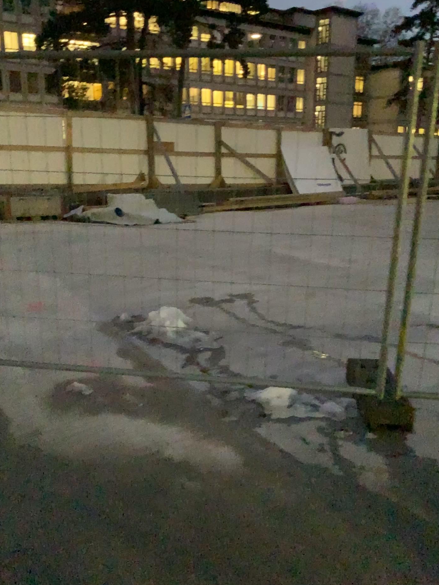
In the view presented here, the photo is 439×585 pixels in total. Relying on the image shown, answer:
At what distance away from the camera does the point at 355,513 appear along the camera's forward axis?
2.16m

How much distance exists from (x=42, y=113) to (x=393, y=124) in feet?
6.06

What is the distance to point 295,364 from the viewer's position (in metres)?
3.58

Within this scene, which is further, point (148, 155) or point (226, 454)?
point (148, 155)

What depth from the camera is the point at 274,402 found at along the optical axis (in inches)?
119

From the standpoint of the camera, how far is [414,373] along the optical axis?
9.68 feet

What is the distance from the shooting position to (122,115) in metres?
2.68

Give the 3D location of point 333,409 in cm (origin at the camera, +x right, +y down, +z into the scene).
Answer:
(68, 70, 300)

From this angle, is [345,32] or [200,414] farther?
[200,414]

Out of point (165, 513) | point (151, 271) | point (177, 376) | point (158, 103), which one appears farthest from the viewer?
point (177, 376)

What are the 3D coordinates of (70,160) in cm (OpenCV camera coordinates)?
(-82, -73, 276)

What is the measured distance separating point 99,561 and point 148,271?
1517 mm

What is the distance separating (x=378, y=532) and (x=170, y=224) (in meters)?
1.79

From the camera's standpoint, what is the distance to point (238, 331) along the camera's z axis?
13.7 ft

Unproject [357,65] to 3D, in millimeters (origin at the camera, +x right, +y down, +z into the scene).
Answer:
(678, -1114, 2446)

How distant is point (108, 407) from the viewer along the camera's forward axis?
2.98 m

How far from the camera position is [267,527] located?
6.78ft

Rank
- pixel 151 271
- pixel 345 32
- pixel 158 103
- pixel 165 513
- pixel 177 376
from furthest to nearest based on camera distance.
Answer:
pixel 177 376, pixel 151 271, pixel 158 103, pixel 345 32, pixel 165 513

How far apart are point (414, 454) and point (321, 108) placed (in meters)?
1.81

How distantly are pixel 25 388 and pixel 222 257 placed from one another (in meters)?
1.51

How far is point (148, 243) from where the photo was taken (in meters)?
2.85

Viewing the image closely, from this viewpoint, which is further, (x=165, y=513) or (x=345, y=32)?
(x=345, y=32)

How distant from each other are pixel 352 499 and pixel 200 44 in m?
2.29
